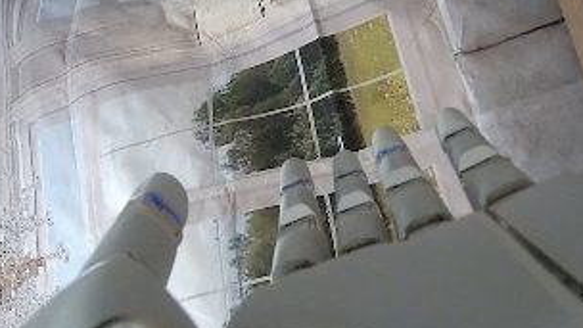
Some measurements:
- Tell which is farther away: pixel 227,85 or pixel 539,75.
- It would be pixel 227,85.
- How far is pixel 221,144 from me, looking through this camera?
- Maybe 20.9 inches.
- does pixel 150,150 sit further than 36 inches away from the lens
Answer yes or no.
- No
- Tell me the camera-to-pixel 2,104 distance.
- Maybe 27.4 inches.
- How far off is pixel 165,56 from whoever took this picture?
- Somewhere near 24.2 inches.
